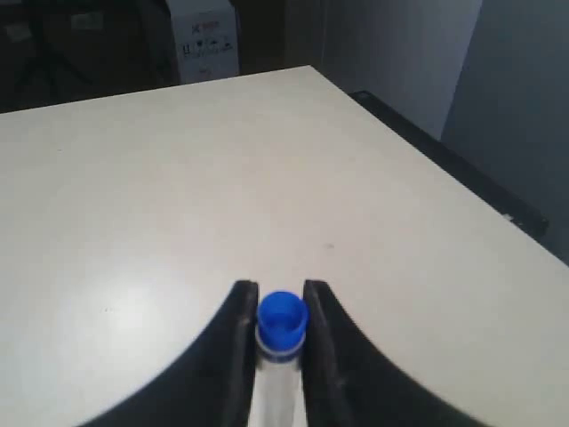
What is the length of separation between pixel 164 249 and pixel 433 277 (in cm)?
25.3

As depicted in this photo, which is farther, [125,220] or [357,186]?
[357,186]

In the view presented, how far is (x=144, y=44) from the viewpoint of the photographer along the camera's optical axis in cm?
170.3

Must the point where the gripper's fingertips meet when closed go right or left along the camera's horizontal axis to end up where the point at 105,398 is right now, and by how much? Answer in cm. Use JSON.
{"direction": "left", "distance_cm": 12.2}

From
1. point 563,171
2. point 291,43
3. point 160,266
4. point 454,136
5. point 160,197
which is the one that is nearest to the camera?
point 160,266

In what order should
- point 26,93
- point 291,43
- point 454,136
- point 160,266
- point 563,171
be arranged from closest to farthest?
point 160,266, point 563,171, point 454,136, point 26,93, point 291,43

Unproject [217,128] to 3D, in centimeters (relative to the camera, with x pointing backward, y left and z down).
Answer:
(-60.6, 9.1, -9.1)

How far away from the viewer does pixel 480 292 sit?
395mm

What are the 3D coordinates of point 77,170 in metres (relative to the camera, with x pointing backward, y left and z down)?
(-0.513, 0.239, -0.028)

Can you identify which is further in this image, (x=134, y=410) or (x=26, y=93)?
(x=26, y=93)

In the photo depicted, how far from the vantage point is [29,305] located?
14.27 inches

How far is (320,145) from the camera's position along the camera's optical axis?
58.2 cm

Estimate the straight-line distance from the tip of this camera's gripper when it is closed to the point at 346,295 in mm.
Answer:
276

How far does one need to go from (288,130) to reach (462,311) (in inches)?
13.15

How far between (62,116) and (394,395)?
0.647 m

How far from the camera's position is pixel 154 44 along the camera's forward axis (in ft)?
5.232

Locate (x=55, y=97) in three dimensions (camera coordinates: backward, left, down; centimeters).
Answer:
(-136.8, 70.4, -30.0)

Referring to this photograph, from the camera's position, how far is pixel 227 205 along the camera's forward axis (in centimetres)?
47.6

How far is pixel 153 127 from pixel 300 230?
278 mm

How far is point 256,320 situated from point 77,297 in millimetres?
322

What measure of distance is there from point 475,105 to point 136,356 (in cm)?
79.5

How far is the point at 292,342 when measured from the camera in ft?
0.336

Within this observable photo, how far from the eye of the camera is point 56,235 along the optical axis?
16.84 inches

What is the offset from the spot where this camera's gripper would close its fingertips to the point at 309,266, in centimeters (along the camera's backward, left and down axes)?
(-29.0, -2.5, 3.5)

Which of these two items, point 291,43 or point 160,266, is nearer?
point 160,266

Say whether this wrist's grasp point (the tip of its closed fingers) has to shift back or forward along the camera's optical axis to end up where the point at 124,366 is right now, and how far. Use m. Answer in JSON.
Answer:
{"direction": "forward", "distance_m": 0.204}

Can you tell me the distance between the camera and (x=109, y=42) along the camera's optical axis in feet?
5.638
